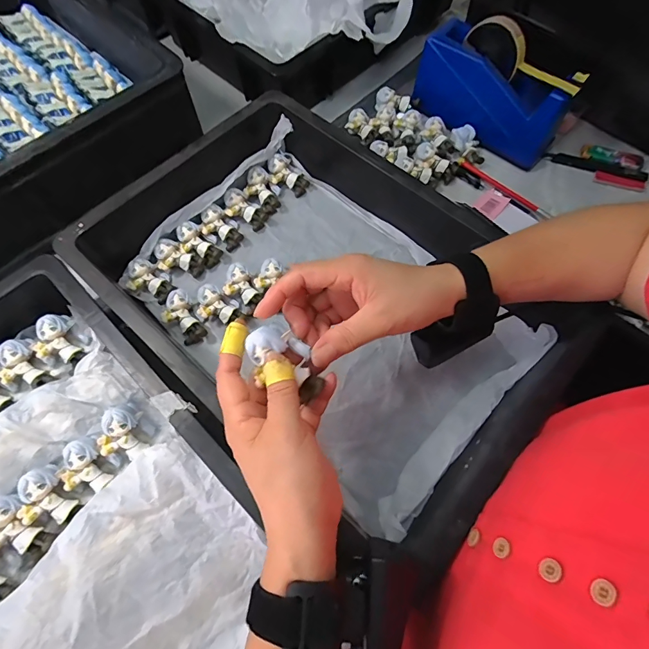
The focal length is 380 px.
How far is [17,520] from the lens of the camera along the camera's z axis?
1.001ft

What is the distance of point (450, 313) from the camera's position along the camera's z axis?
280 mm

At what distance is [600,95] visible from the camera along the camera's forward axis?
493 millimetres

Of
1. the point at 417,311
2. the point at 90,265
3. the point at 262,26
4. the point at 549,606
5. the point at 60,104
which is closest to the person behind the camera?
the point at 549,606

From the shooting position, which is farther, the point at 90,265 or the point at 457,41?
the point at 457,41

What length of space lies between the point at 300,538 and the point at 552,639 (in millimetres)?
130

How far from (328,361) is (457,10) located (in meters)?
0.70

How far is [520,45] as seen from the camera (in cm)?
43.7

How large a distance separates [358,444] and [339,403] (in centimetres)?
4.3

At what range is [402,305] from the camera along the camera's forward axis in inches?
10.53

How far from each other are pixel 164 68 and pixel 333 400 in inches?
16.48

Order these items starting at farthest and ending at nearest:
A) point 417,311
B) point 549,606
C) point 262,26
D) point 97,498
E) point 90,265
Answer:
point 262,26 → point 90,265 → point 97,498 → point 417,311 → point 549,606

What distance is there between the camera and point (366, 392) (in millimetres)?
396

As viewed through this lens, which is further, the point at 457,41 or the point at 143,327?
the point at 457,41

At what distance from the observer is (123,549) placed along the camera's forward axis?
29.4 cm

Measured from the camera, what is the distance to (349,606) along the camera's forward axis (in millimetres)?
215

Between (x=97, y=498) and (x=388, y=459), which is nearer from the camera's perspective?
(x=97, y=498)

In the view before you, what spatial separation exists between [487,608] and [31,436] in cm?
37.4

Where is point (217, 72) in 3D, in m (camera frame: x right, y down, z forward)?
(-0.168, -0.396, 0.598)

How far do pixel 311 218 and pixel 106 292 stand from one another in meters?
0.26

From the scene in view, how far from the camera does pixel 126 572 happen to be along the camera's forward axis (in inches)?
11.24

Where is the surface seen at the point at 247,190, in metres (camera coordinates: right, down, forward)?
(-0.099, -0.173, 0.492)

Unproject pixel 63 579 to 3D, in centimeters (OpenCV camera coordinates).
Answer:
(-19.1, 18.7, 27.9)
